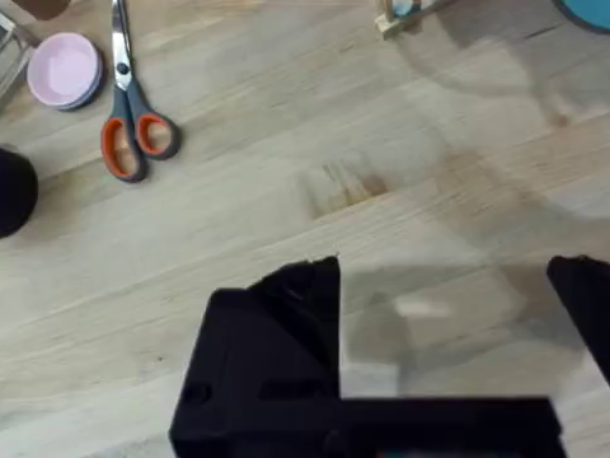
Of the table at 445,191 and the small pink dish at 65,69, the shallower in depth is the table.
The 3D distance between the small pink dish at 65,69 and the table at 445,191 comes to 407 millimeters.
The range from the camera to the surface at 8,323 is 482 millimeters.
The distance from the camera to the surface at 266,52 is 462 millimeters.
The distance from the camera to the surface at 273,232 comes out to 431 millimeters.
Measured in 3D, the distance from the surface at 412,87 to the surface at 609,431 is 328 millimeters.
